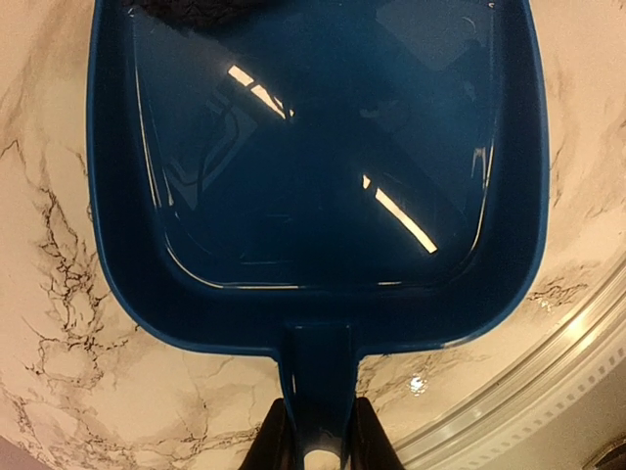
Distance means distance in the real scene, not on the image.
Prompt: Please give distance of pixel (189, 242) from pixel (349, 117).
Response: 6.0 cm or so.

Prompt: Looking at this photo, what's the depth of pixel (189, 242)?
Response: 9.6 cm or so.

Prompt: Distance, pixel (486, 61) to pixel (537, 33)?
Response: ~3.0 cm

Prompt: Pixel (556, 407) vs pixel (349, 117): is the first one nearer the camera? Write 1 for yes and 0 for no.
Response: 0

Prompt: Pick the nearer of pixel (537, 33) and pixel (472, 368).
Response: Pixel (537, 33) is closer to the camera.

